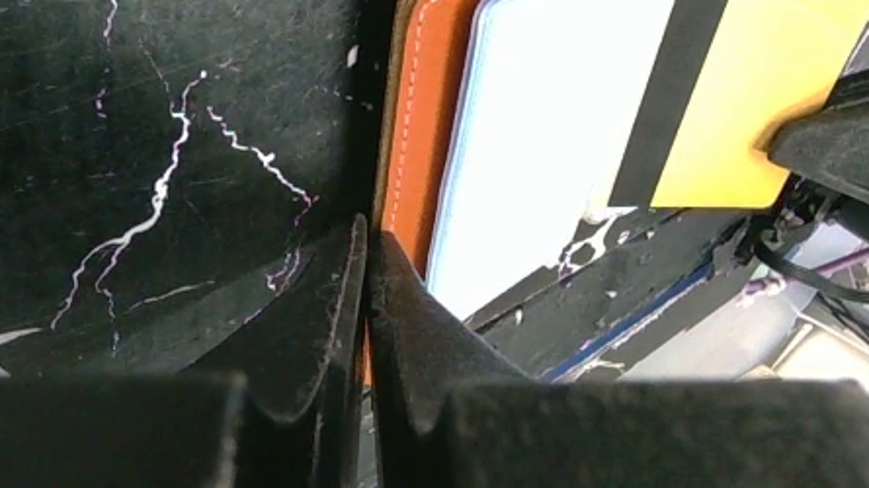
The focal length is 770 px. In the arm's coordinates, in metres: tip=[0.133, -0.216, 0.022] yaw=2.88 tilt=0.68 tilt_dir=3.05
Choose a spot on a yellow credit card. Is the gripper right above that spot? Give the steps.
Yellow credit card: pixel (780, 49)
Where the gripper would land: (341, 215)
Offset right in the image ≈ 0.107 m
Offset up in the image ≈ 0.009 m
Image right, in the arm's axes = (cos(yaw), sin(yaw)) = (cos(2.88), sin(2.88)) = (-0.966, 0.259)
Image up, in the arm's axes = (-sin(yaw), cos(yaw)) = (-0.259, -0.966)
Move = offset right × image right + offset up × image up = 0.107 × (-0.966, 0.259) + 0.009 × (-0.259, -0.966) = (-0.106, 0.019) m
Goal = tip + move = (0.133, -0.216) + (-0.106, 0.019) = (0.027, -0.197) m
Distance to move = √((-0.106)² + 0.019²) = 0.108 m
Lined up (within 0.02 m)? 0.108 ≥ 0.02, so no
